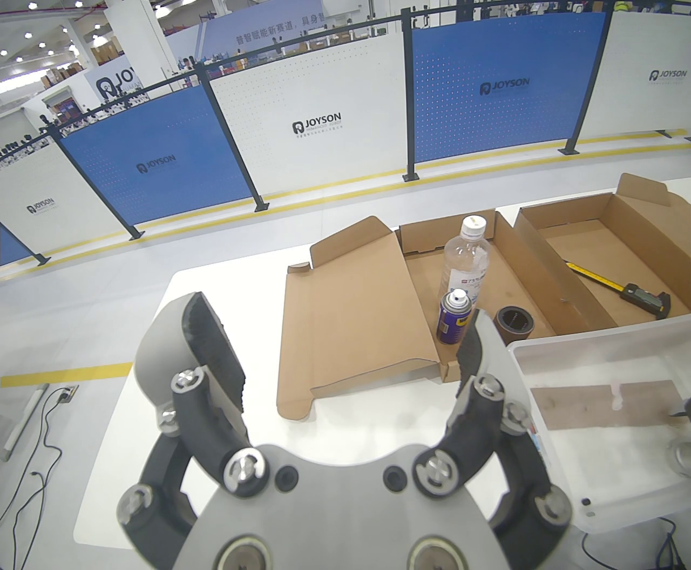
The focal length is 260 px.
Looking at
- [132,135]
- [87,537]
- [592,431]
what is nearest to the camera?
[592,431]

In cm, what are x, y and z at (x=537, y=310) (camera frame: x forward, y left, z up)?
(44.3, -34.7, -2.3)

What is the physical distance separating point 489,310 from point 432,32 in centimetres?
224.3

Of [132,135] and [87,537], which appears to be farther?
[132,135]

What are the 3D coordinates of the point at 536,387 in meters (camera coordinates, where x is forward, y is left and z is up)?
(0.369, -0.290, -0.134)

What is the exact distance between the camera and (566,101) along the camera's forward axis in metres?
1.951

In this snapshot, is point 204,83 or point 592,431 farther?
point 204,83

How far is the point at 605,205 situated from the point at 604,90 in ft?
8.374

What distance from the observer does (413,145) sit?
2.244 meters

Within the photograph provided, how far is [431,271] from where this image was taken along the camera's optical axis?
1.800ft

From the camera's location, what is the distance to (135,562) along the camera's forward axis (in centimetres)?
32.9

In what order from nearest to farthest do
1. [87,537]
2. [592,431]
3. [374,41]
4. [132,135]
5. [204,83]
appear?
[592,431] < [87,537] < [374,41] < [204,83] < [132,135]

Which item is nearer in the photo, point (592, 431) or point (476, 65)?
point (592, 431)

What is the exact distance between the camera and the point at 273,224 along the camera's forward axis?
7.590 ft

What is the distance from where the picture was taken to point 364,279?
51.1 centimetres

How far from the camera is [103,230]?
9.261ft

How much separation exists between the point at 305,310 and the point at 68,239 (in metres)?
4.000

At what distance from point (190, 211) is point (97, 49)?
4.900ft

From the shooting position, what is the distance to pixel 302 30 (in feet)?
6.161

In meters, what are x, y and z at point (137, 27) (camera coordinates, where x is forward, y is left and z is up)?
(1.678, 1.497, 1.983)

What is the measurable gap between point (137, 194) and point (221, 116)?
123.6 centimetres

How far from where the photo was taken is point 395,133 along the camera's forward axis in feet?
7.134

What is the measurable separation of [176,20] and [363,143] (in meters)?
1.763
